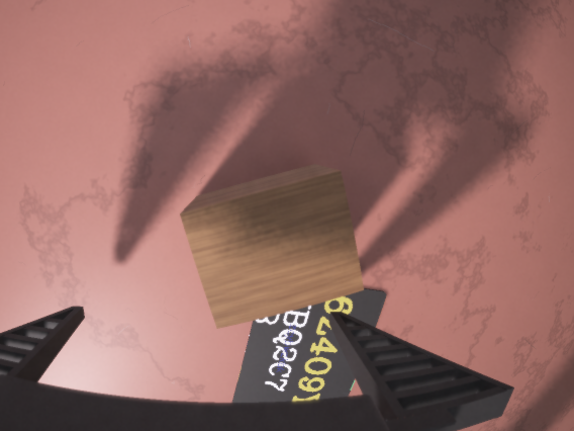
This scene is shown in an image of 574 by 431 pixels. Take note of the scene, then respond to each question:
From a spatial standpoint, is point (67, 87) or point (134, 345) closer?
point (67, 87)

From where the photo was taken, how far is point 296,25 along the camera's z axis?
0.12 m

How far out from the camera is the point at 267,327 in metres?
0.14

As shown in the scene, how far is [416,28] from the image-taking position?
12.3cm

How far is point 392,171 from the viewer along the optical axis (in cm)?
13.3

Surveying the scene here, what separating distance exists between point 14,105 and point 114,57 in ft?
0.17

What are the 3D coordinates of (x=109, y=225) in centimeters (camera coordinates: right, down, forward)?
(-6.9, 0.4, 12.3)

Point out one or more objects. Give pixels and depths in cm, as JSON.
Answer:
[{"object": "card", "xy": [302, 352], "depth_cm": 14.3}, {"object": "block", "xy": [274, 244], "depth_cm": 9.5}]

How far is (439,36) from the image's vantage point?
125 millimetres

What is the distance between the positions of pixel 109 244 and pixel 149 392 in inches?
2.92

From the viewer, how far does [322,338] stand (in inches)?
5.60

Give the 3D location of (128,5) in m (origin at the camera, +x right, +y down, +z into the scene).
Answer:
(-0.058, -0.082, 0.107)

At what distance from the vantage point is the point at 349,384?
0.15 meters

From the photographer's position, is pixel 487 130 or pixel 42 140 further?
pixel 487 130

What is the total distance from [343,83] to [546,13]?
0.435 feet

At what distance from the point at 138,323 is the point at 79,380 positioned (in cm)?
5.2

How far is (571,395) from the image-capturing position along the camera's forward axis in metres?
0.19
